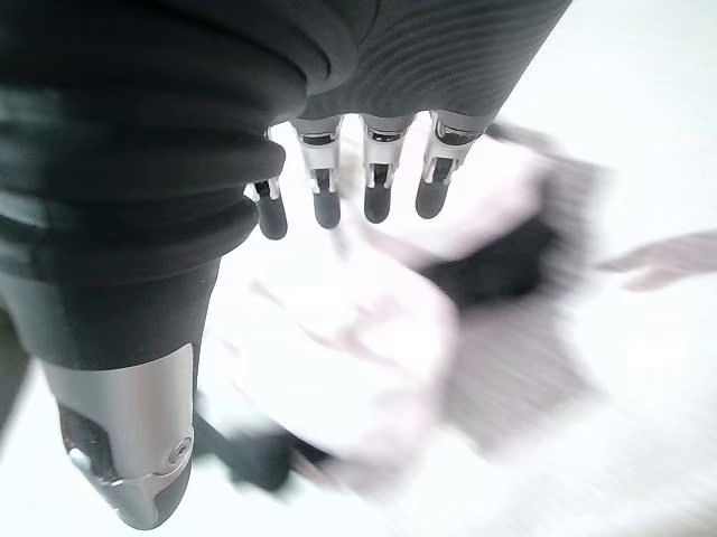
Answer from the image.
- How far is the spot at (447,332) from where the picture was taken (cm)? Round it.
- 24 cm
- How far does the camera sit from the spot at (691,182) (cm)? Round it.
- 20 cm
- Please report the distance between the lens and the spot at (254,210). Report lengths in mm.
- 71 mm
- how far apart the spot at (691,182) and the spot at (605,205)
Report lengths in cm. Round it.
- 4 cm
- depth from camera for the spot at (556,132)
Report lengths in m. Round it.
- 0.25 m
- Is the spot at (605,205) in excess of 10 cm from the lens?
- yes
